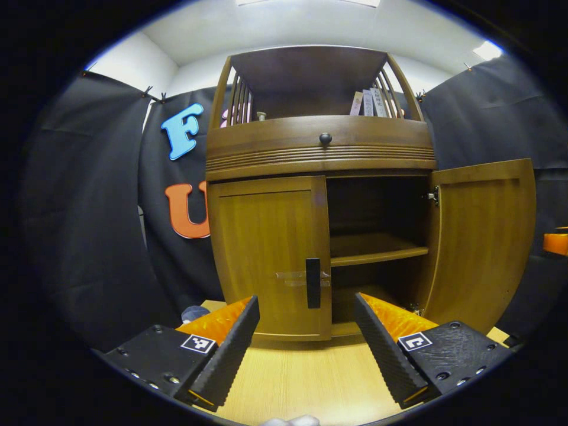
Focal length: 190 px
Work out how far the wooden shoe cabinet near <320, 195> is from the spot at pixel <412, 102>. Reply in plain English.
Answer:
Looks like 396 mm.
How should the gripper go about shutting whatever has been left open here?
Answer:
Push the outer edge of the right-hand door gently so it swings on its hinges until it closes.
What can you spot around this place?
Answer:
There's a wooden cabinet, some books on its upper shelf, colorful letters on a dark curtain, ceiling lights and the gripper's two jaws.
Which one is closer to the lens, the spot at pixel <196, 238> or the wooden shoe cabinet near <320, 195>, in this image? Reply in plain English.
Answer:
The wooden shoe cabinet near <320, 195>, by the look of it.
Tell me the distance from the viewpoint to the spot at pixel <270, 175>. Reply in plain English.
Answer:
About 382 mm from the camera.
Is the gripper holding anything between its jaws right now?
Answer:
No, the space between the jaws is empty.
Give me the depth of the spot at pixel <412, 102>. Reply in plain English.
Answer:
Estimated at 331 mm.
